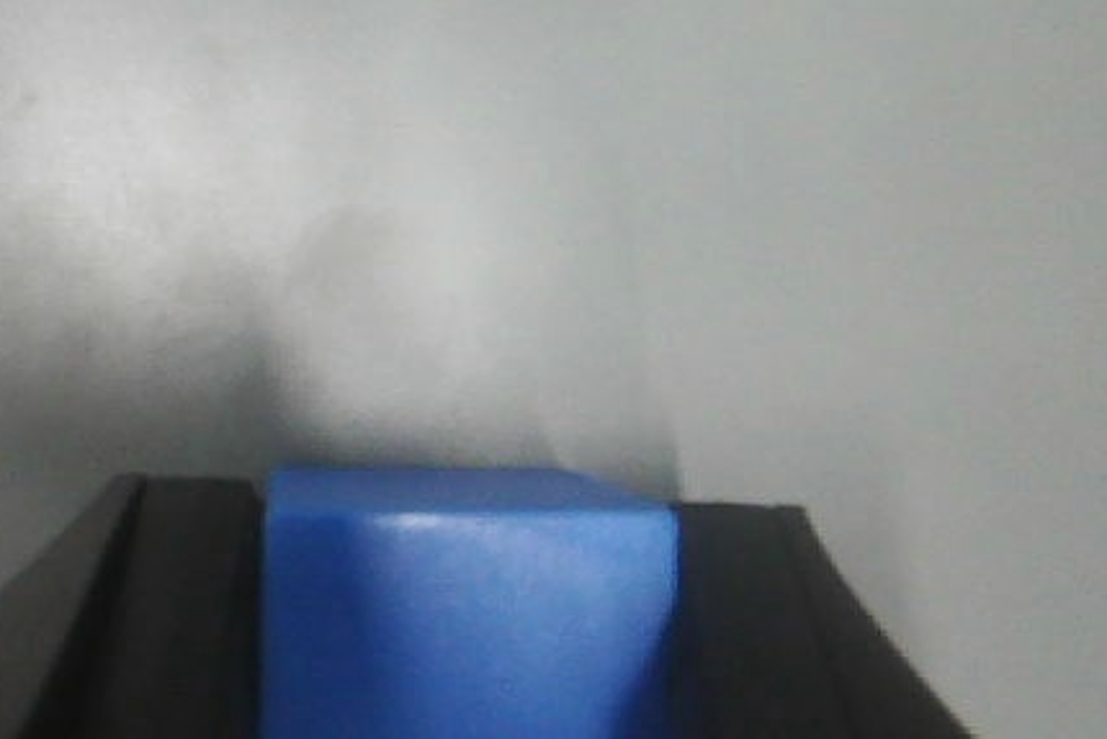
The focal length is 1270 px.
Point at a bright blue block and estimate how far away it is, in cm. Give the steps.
Location: (464, 624)
Edges: (263, 700), (662, 710)
Span in the image = √((662 − 263)² + (710 − 700)²) = 399 px
Physical span ≈ 3.2 cm
Distance = focal length × physical span ÷ span in the image = 1270 × 3.2 ÷ 399 = 10.2 cm
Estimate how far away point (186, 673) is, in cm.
8.9
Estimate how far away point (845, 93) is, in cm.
15.5
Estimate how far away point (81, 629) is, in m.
0.09
